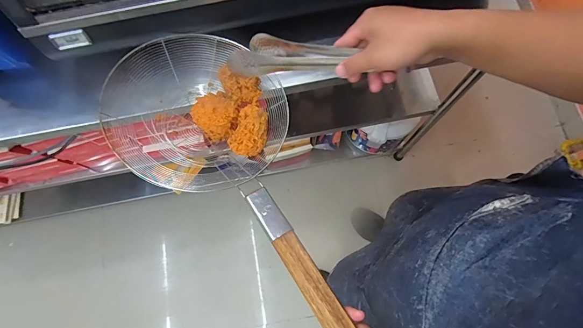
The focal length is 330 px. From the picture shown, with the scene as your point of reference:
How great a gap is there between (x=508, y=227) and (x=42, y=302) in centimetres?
185.6

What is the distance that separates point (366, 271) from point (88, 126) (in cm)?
60.0

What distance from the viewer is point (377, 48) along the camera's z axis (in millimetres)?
379

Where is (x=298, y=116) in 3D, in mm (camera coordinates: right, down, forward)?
(33, -215, 1494)

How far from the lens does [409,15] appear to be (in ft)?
1.20

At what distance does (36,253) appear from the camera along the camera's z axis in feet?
4.74

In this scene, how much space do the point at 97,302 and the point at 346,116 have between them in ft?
4.73

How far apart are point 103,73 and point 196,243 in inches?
45.73

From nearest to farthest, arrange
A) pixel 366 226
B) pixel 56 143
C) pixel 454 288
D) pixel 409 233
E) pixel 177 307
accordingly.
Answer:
1. pixel 454 288
2. pixel 409 233
3. pixel 56 143
4. pixel 366 226
5. pixel 177 307

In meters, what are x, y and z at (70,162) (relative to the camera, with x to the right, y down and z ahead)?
(-0.595, -0.005, 0.881)

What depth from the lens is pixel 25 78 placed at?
69.2 centimetres

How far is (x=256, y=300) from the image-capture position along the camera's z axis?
1718 mm

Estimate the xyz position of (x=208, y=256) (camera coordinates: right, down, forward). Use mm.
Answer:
(-434, 484, 1706)

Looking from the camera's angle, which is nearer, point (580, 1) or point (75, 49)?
point (75, 49)

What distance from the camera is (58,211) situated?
4.437 feet

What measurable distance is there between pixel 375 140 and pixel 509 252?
2.906 ft

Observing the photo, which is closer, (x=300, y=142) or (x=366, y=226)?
(x=300, y=142)

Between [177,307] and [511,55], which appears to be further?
[177,307]

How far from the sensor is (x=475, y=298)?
302mm

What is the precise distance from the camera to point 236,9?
22.96 inches

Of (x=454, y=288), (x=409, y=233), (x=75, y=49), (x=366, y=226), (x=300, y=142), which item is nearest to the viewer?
(x=454, y=288)

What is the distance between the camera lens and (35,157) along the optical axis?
78.3cm

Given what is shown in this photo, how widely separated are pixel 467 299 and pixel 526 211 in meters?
0.12
